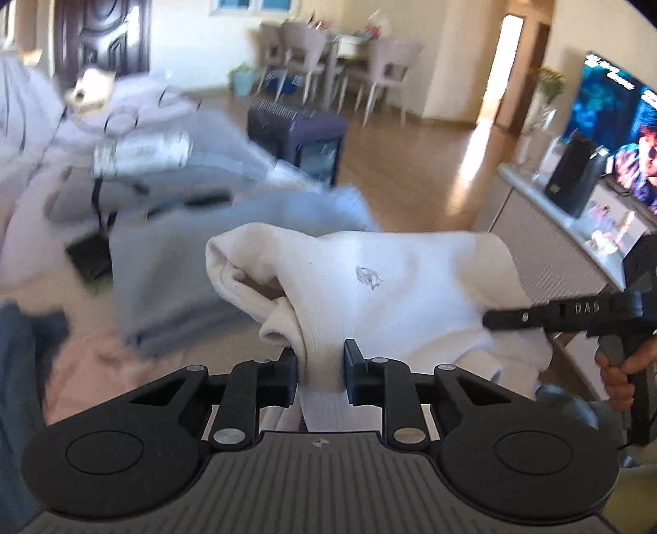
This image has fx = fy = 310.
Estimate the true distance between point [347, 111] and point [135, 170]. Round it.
From point [347, 111] to point [135, 170] it is 2.5 m.
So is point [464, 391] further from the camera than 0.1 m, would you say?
no
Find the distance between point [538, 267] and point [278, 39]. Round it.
Point [278, 39] lies at a distance from point [538, 267] of about 2.8 m.
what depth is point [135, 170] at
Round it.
Point [135, 170] is at a depth of 0.4 m.
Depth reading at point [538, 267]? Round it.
By my estimate, point [538, 267] is 0.7 m from the camera.
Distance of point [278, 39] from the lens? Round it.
Point [278, 39] is at a depth of 2.2 m.
